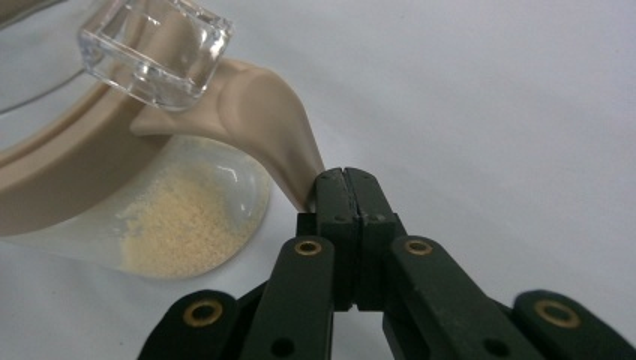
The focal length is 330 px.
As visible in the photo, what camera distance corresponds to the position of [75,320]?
13.8 centimetres

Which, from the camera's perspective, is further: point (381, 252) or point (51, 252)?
point (51, 252)

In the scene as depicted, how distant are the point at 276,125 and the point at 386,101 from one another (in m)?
0.111

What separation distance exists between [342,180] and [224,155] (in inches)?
3.48

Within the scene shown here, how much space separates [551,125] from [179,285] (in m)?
0.180

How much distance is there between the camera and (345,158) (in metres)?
0.154

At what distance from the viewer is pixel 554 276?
0.397 feet

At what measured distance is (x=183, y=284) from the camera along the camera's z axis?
0.138 meters

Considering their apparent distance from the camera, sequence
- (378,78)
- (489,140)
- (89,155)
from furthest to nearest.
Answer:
1. (378,78)
2. (489,140)
3. (89,155)

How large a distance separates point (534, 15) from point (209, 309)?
0.699 ft

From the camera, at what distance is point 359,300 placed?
76 millimetres

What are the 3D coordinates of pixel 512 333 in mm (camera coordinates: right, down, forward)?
(28, 22, 47)

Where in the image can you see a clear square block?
(153, 48)

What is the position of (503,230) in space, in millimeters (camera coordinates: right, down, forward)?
(75, 20, 131)

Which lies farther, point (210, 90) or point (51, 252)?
point (51, 252)

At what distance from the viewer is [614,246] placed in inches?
4.83

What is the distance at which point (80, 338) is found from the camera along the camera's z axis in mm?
134

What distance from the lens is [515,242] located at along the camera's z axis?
0.128 m
